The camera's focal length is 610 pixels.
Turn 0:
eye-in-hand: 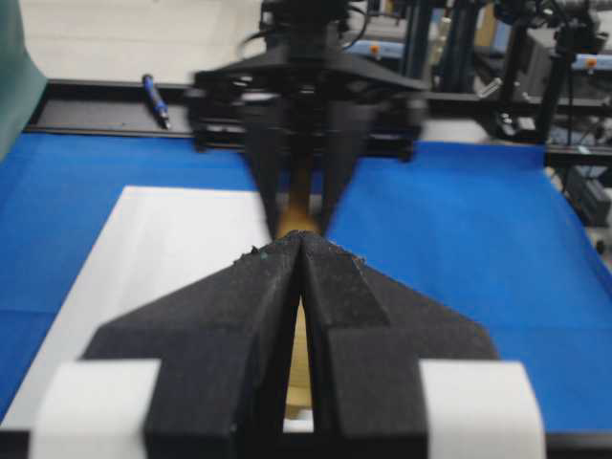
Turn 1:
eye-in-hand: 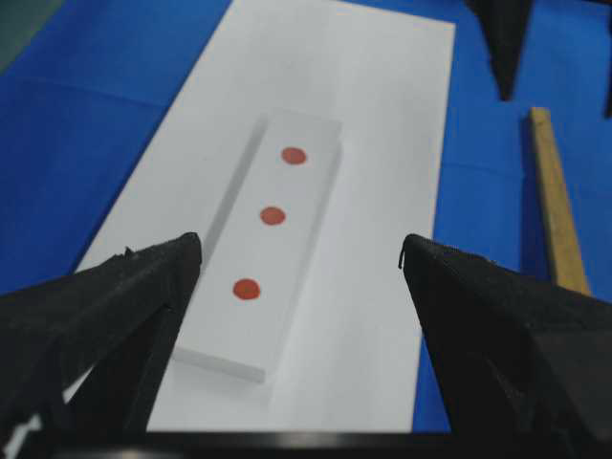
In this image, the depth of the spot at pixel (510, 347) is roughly 97 mm.
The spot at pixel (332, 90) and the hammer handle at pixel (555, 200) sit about 207 mm from each other.
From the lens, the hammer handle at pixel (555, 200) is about 456 mm away.
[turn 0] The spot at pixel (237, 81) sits 349 mm from the camera.
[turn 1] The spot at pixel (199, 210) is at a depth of 435 mm.
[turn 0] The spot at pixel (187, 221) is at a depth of 645 mm.
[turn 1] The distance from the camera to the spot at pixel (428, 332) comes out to 146 mm.
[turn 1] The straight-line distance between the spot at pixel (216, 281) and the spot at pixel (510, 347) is 293 mm.
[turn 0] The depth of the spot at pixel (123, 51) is 3183 mm.
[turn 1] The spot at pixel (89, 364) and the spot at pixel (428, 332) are 79 mm apart.
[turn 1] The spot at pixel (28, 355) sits 90 mm from the camera.
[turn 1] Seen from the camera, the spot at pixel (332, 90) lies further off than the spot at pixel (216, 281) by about 160 mm.
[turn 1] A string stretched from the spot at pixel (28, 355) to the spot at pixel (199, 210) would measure 347 mm.
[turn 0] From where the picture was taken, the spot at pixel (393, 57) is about 2590 mm away.
